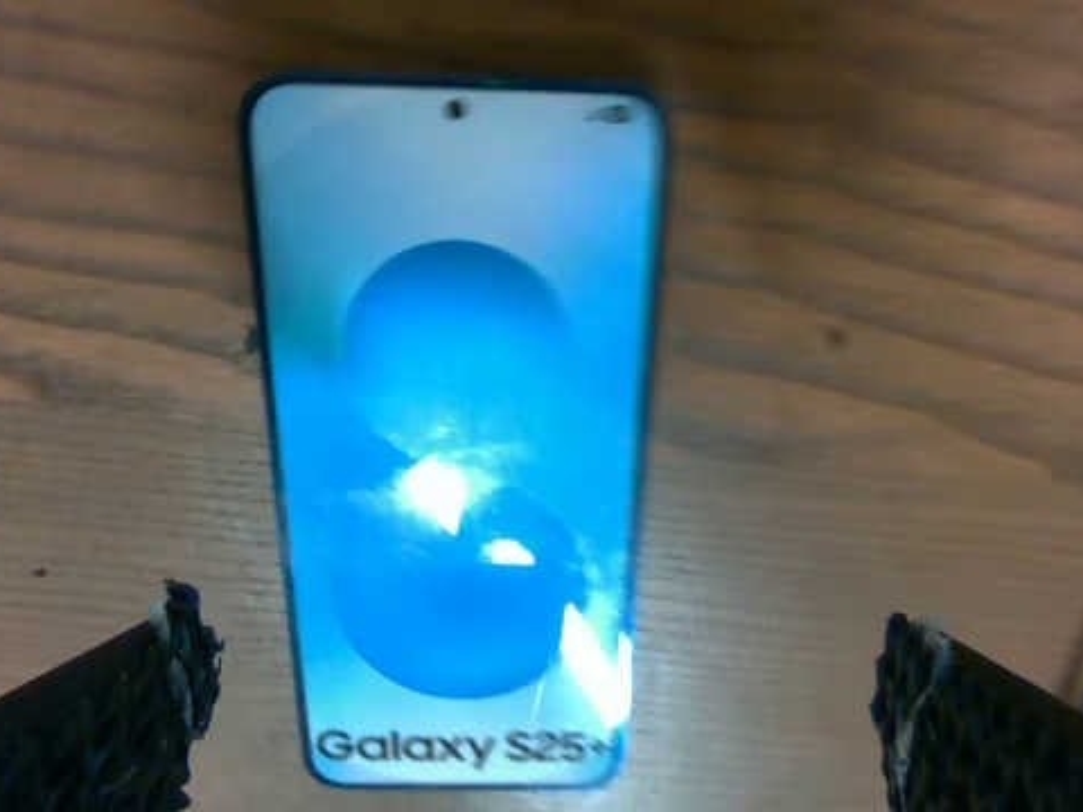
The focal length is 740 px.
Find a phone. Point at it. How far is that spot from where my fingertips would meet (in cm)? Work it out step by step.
Where the fingertips would meet: pixel (544, 666), depth: about 9.5 cm
Phone: pixel (452, 195), depth: about 13.0 cm
Forward = object depth - fingertip depth = 13.0 - 9.5 = 3.5 cm
Right of the fingertips: about -1.7 cm
Down from the fingertips: about -7.1 cm
Straight-line distance = sqrt(forward^2 + right^2 + down^2) = sqrt(3.5^2 + (-1.7)^2 + (-7.1)^2) = 8.1 cm
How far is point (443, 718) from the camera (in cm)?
16.7
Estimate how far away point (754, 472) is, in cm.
16.2
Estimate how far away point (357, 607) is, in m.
0.157
